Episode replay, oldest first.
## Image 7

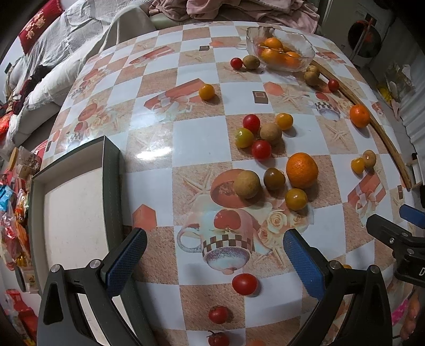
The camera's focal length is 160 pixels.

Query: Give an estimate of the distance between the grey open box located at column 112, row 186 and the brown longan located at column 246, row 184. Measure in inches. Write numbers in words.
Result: six inches
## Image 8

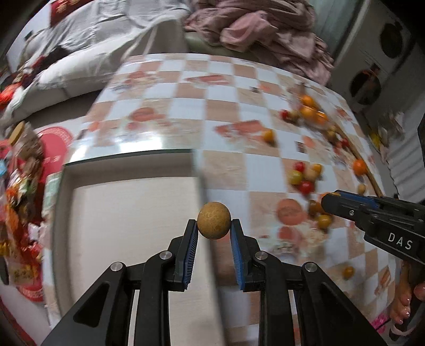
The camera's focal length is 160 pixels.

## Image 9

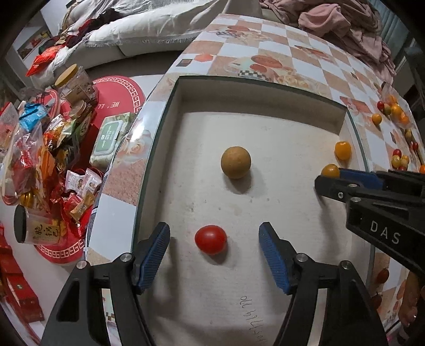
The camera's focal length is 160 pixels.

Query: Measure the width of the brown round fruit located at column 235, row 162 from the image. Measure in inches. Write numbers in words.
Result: one inch
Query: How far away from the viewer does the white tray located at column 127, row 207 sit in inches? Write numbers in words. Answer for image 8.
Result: eight inches
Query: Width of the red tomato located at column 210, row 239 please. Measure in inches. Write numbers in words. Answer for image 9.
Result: one inch
